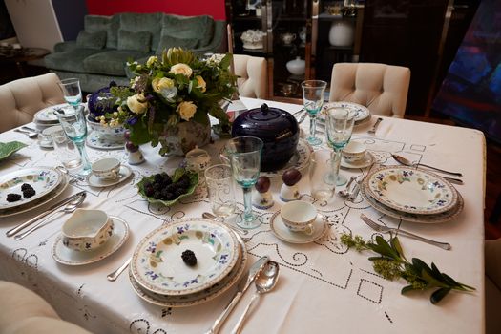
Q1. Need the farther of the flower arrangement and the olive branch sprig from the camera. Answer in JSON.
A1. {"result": "flower arrangement"}

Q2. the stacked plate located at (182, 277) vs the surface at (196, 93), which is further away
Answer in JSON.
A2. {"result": "surface at (196, 93)"}

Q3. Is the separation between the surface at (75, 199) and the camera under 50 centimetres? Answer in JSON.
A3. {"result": false}

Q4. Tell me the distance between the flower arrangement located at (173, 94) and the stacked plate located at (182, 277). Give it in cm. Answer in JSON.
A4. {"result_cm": 47.9}

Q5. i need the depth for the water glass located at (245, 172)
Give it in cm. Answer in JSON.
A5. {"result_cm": 96.4}

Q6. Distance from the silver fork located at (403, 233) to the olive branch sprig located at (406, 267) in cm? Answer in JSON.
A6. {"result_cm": 11.6}

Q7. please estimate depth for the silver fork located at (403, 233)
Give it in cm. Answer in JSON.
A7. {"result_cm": 95.5}

